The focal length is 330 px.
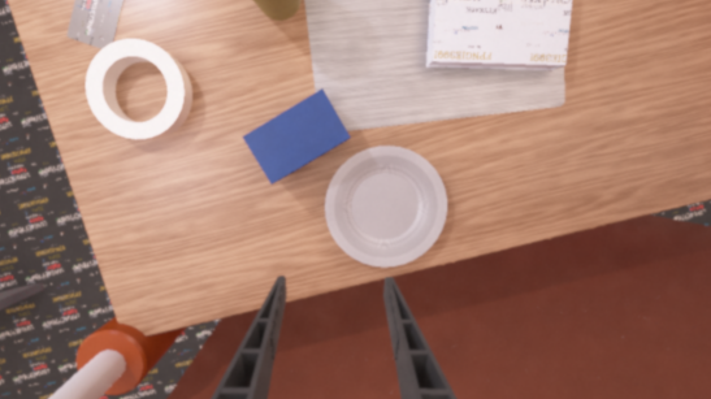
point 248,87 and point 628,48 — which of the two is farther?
point 628,48

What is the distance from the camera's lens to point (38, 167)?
1.18 meters

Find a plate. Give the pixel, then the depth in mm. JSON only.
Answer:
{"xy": [386, 205], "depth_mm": 427}

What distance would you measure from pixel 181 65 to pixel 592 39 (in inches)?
19.83

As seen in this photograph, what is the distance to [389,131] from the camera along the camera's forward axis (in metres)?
0.42

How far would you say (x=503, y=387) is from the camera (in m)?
0.39

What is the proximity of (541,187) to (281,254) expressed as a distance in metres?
0.35

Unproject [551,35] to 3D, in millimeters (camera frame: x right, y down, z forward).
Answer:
(225, -189, 393)

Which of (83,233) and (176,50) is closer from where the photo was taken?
(176,50)

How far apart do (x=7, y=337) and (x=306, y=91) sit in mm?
1732

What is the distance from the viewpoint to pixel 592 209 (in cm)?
45.1

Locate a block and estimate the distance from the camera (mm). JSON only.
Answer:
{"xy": [297, 137], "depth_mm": 362}

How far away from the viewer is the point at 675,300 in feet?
1.58

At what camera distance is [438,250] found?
444mm

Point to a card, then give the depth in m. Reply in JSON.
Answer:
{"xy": [96, 7], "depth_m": 0.372}

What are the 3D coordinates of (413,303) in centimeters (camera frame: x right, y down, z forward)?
(10.7, 19.4, 63.0)

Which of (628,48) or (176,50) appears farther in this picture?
(628,48)

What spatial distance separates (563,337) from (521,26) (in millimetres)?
394

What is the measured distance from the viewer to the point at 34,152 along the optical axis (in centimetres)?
117.4

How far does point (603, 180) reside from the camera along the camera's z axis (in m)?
0.45

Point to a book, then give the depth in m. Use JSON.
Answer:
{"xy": [499, 13], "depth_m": 0.385}
